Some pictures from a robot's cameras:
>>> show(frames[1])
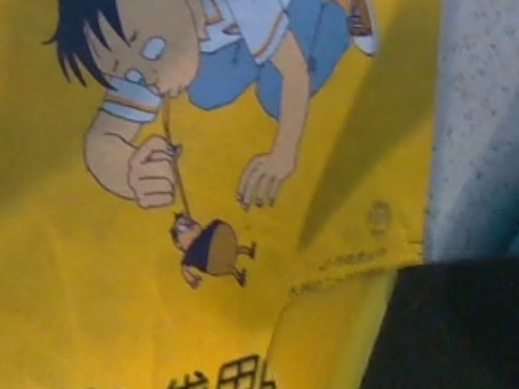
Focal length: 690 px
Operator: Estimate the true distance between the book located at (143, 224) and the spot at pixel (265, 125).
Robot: 4.0 cm
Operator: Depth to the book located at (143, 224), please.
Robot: 13.8 cm
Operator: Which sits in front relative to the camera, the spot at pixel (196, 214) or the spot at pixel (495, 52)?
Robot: the spot at pixel (196, 214)
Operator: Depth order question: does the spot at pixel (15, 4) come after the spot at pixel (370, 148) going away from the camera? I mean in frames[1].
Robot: nope
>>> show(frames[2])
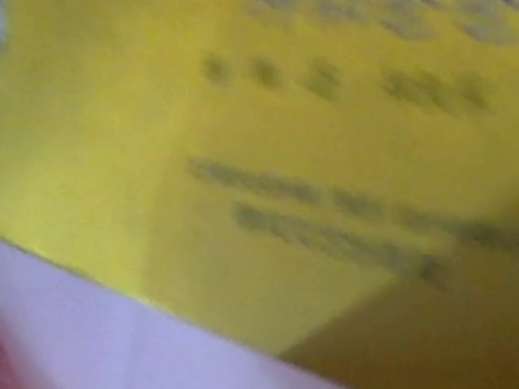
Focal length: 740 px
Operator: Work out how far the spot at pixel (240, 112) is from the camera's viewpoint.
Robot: 8.6 cm
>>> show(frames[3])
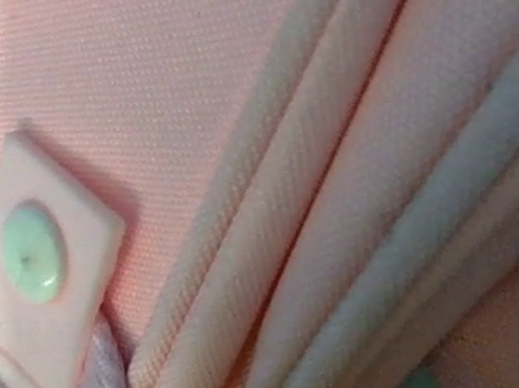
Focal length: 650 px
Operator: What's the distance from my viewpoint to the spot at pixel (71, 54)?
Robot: 9.9 cm
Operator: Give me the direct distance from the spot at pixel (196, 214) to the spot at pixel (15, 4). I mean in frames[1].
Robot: 5.6 cm
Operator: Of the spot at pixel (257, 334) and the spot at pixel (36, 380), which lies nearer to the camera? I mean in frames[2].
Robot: the spot at pixel (257, 334)
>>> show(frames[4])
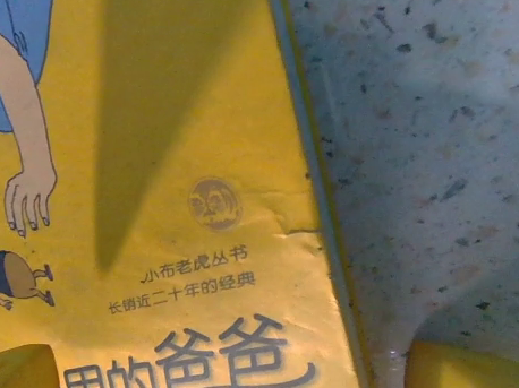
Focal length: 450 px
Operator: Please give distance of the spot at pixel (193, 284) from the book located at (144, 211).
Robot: 1.7 cm
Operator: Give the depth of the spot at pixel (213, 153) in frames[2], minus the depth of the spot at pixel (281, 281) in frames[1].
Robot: -7.5 cm
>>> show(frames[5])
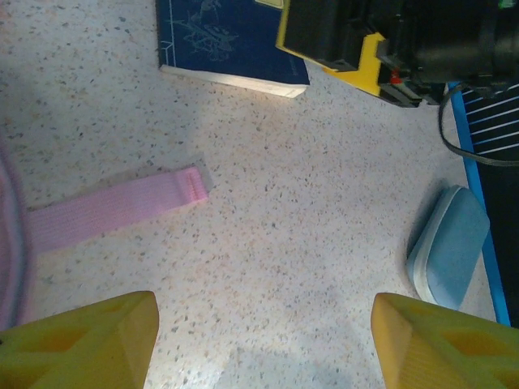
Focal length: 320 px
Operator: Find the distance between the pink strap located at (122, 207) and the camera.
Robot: 20.2 cm
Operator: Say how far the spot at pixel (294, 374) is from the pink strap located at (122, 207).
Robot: 18.7 cm
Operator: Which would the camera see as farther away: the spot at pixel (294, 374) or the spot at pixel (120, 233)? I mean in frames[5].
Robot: the spot at pixel (294, 374)
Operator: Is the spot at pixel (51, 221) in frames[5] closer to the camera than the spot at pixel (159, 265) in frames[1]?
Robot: nope
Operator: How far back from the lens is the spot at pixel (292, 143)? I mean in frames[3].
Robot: 7.4 cm
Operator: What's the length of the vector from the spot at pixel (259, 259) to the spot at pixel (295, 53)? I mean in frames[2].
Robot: 2.4 cm
